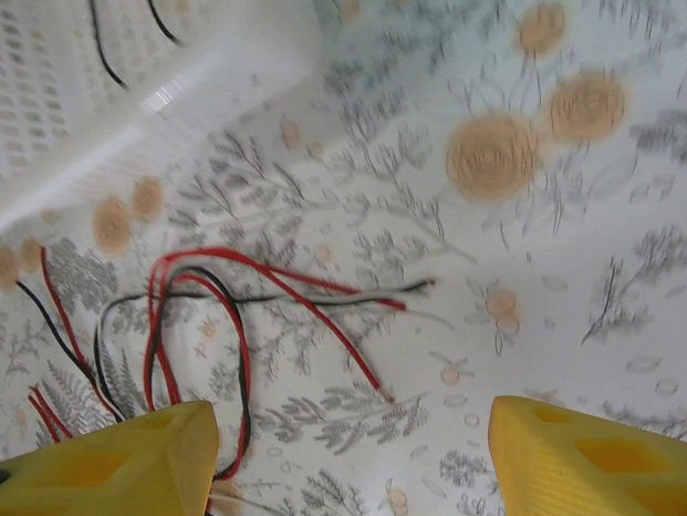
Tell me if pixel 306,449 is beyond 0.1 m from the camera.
Yes.
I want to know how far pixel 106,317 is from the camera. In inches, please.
12.5 in.
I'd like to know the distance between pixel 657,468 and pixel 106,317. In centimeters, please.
33.6 cm.
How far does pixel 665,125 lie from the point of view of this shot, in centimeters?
16.2 cm.
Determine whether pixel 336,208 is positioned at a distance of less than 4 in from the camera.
No.
